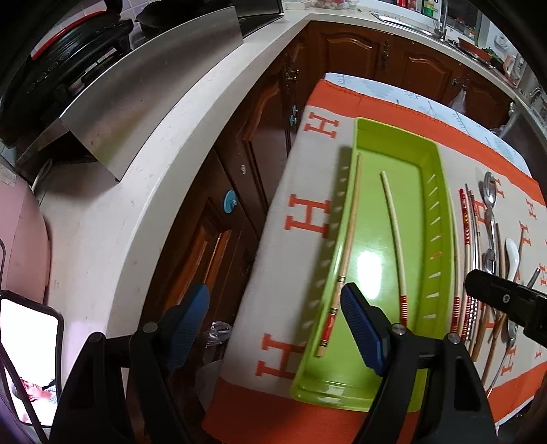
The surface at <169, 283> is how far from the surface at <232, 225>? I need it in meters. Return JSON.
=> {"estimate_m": 0.171}
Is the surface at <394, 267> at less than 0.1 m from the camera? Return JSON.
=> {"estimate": false}
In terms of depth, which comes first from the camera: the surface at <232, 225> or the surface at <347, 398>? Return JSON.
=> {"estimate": "surface at <347, 398>"}
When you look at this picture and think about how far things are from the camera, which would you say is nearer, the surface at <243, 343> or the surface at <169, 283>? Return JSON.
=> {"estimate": "surface at <243, 343>"}
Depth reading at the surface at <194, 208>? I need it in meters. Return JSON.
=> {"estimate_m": 0.237}
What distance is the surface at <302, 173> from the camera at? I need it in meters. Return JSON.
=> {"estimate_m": 0.243}
